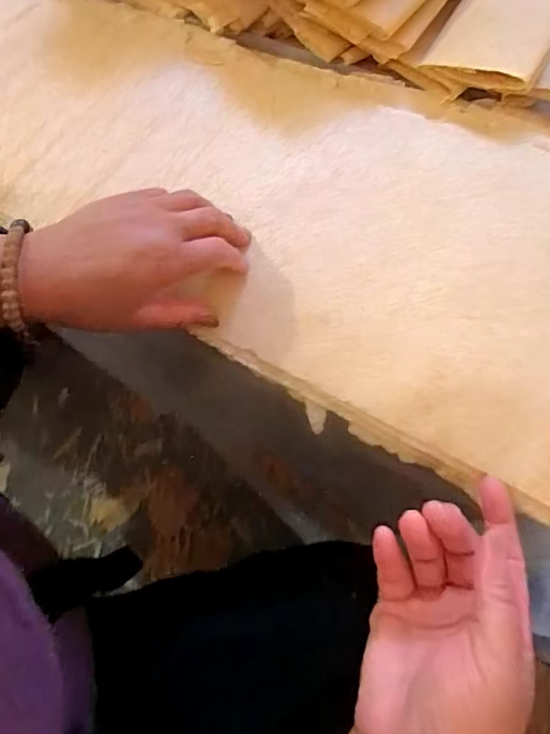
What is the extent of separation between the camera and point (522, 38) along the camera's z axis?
0.443 metres

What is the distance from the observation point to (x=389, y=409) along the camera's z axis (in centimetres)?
37.9

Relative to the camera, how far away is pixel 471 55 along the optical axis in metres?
0.445

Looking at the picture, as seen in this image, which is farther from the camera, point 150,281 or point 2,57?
point 2,57

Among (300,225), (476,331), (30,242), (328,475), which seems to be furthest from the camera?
(328,475)

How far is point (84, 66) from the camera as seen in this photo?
487mm

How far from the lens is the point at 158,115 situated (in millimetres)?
464

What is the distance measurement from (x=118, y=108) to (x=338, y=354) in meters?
0.309

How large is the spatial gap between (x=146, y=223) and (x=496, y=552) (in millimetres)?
275

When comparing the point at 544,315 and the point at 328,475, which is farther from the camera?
the point at 328,475

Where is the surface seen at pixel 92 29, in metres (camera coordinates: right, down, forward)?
(-0.199, -0.361, 0.506)

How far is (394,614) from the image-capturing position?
36.7cm

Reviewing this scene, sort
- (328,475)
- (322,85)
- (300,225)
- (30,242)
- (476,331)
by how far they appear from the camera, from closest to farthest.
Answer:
(30,242), (476,331), (300,225), (322,85), (328,475)

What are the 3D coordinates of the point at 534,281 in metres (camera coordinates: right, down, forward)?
(0.187, -0.066, 0.392)

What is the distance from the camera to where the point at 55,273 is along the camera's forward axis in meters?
0.334

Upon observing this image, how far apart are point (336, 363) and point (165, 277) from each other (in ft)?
0.438

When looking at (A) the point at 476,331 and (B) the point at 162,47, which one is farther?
(B) the point at 162,47

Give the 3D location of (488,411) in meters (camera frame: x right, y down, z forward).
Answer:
(0.136, 0.021, 0.370)

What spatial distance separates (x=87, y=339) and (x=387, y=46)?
557mm

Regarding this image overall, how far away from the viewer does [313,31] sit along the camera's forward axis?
48.3cm

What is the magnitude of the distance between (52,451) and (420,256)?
0.664m

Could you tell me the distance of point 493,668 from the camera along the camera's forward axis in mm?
306

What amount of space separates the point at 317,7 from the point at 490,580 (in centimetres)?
47.5
